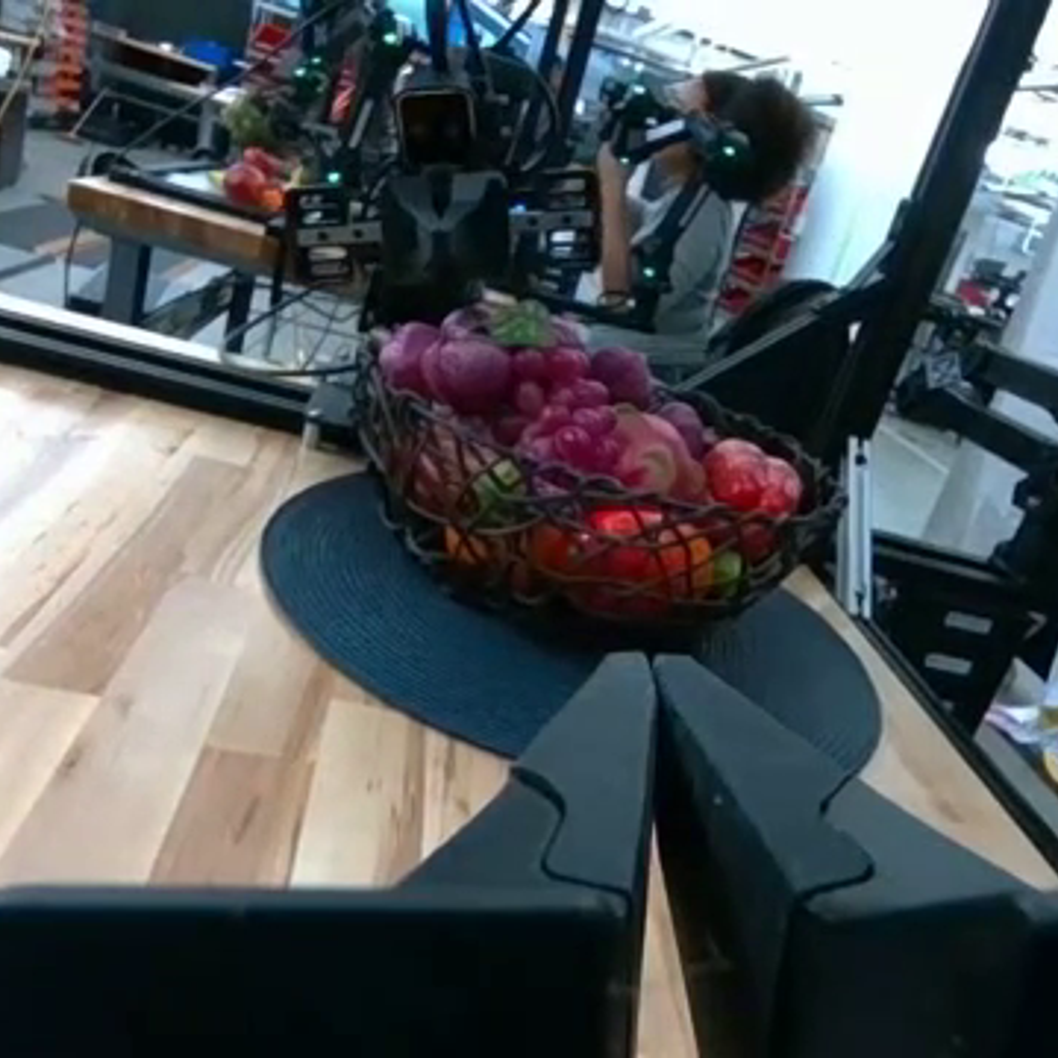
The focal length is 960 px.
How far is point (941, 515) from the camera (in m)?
3.160
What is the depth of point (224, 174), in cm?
193.1
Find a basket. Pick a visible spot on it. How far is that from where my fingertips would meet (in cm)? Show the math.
Where the fingertips would meet: pixel (667, 702), depth ≈ 11.0 cm
Basket: pixel (562, 548), depth ≈ 49.7 cm
Forward = object depth − fingertip depth = 49.7 − 11.0 = 38.7 cm
Right of the fingertips ≈ -1.9 cm
Down from the fingertips ≈ -1.3 cm
Total distance = √(forward² + right² + down²) = √(38.7² + (-1.9)² + (-1.3)²) = 38.8 cm
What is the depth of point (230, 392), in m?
0.729
